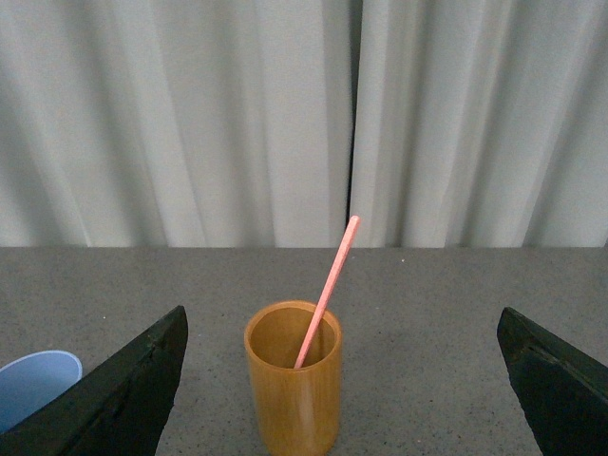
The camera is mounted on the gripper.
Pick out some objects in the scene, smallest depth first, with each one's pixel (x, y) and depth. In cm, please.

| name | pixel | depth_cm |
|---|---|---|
| orange cup | [297, 410] | 29.9 |
| pink straw | [351, 228] | 30.7 |
| blue cup | [29, 383] | 31.8 |
| white curtain | [236, 123] | 58.1 |

